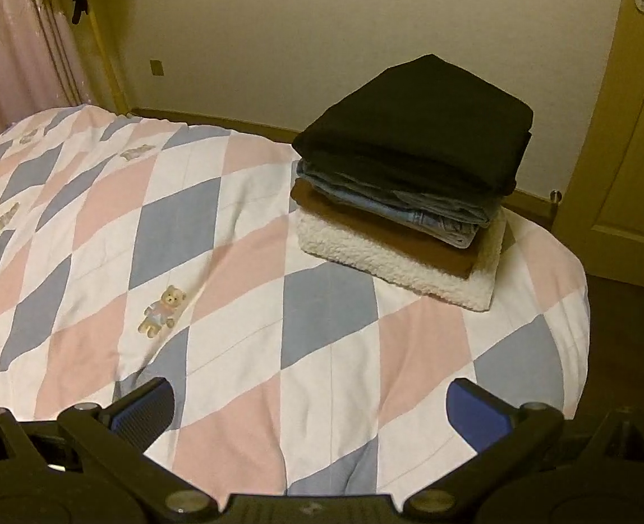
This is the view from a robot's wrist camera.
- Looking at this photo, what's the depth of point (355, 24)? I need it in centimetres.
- 133.9 centimeters
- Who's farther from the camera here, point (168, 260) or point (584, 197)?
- point (584, 197)
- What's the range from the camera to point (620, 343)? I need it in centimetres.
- 105.9 centimeters
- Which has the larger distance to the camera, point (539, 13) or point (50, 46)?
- point (50, 46)
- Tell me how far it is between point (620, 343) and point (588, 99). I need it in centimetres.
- 81.1 centimeters
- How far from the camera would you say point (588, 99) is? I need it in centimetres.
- 111.8 centimeters
